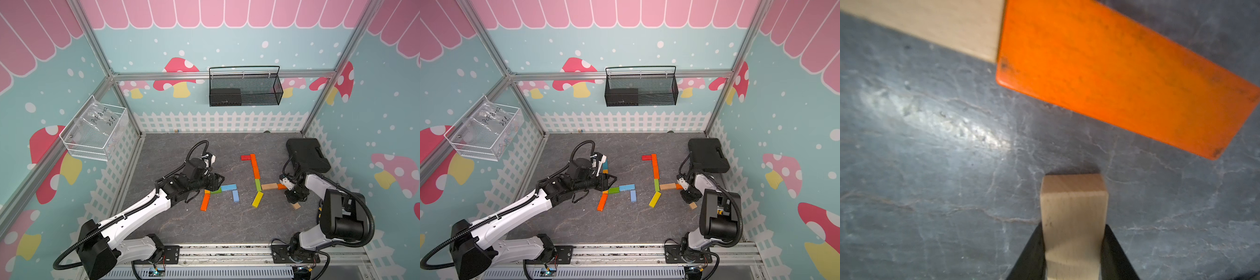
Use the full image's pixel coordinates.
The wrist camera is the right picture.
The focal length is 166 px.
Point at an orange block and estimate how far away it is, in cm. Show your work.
Pixel: (1123, 76)
Edges: (1001, 27), (1249, 114)
Span in pixels = √((1249 - 1001)² + (114 - 27)²) = 263 px
Real span ≈ 9.1 cm
Distance = focal length × real span / span in pixels = 166 × 9.1 / 263 = 5.7 cm
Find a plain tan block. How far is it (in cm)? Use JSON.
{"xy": [1074, 200], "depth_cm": 7.4}
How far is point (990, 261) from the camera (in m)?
0.104
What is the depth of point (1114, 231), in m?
0.104
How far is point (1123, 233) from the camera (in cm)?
10.5
